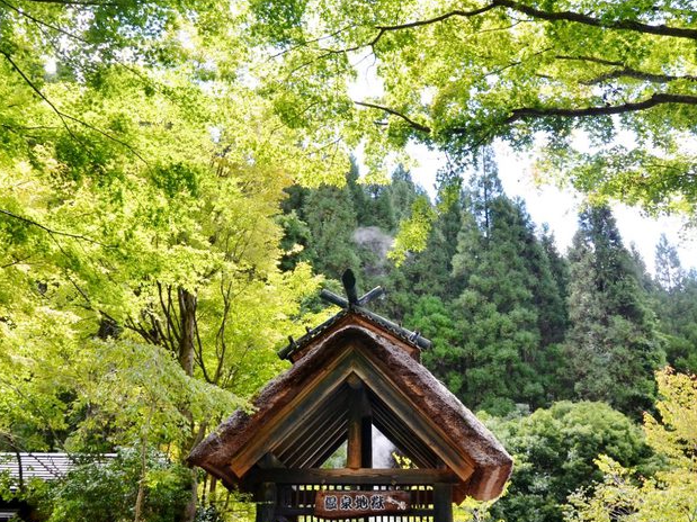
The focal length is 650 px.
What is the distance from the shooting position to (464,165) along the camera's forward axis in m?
6.81

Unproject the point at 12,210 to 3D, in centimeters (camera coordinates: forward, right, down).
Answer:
(595, -310, -47)

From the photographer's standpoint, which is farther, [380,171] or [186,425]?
[380,171]

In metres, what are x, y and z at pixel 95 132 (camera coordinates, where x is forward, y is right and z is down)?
(5.42, -2.15, -1.10)

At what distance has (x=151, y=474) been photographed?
6888mm

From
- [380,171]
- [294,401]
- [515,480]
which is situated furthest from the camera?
[515,480]

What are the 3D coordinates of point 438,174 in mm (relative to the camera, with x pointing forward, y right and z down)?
(7012, 980, -946)

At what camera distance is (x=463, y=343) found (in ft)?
119

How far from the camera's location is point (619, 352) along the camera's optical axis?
33731 mm

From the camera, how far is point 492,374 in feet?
114

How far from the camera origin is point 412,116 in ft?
24.3

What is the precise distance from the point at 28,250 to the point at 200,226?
4.40 meters

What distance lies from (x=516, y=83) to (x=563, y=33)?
0.82 metres

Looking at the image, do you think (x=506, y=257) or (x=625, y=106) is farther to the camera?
(x=506, y=257)

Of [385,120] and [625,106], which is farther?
[385,120]

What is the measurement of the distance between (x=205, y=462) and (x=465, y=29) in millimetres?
5163

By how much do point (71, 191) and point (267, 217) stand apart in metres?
4.30

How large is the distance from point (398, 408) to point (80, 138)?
12.2 ft

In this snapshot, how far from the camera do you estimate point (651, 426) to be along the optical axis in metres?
22.8

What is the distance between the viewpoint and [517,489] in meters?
25.0

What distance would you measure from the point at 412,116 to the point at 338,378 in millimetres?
3121

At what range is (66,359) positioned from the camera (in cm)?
816

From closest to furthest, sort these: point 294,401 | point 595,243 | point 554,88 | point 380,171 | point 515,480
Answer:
point 294,401
point 554,88
point 380,171
point 515,480
point 595,243
